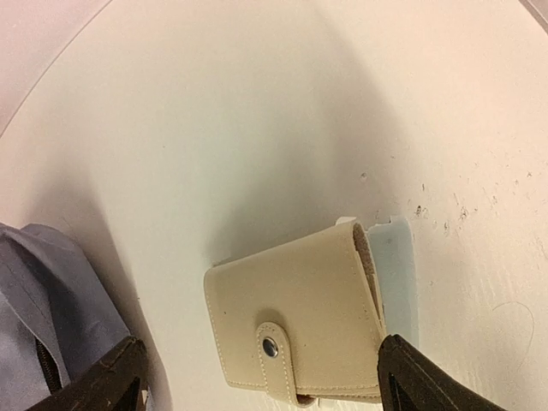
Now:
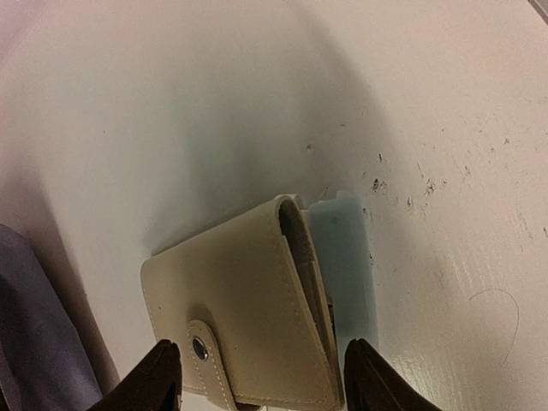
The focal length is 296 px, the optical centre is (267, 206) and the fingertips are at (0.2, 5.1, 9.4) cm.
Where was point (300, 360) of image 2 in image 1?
[366, 353]
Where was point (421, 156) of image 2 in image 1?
[457, 186]
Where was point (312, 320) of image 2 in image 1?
[378, 320]
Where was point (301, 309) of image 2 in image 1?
[370, 309]
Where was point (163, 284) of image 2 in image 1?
[229, 291]
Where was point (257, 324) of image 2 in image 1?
[329, 324]
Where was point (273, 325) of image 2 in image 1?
[344, 325]
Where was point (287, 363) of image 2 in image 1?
[353, 356]
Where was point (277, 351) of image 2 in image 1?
[346, 347]
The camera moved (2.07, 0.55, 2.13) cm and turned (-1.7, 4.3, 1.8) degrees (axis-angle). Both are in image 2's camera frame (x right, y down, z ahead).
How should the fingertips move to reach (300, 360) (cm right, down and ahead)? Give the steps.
Match in image 1: (366, 353)
Lens distortion: too large to triangulate
Depth ≈ 8.4 cm
Right of the camera ≈ 1.0 cm
Down from the camera ≈ 4.9 cm
From the fingertips = (right, down, depth) − fingertips = (1.0, 4.9, 8.4) − (0.2, 5.1, 9.4) = (0.8, -0.2, -1.0) cm
Is that point where the fingertips would close? yes
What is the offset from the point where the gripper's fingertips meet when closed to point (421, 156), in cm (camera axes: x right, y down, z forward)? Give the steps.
Match in image 1: (457, 186)
Lens distortion: too large to triangulate
Depth ≈ 12.3 cm
Right of the camera ≈ 7.1 cm
Down from the camera ≈ -2.3 cm
From the fingertips = (right, down, depth) − fingertips = (7.1, -2.3, 12.3) − (0.2, 5.1, 9.4) = (6.9, -7.4, 2.9) cm
Is that point where the fingertips would close? no
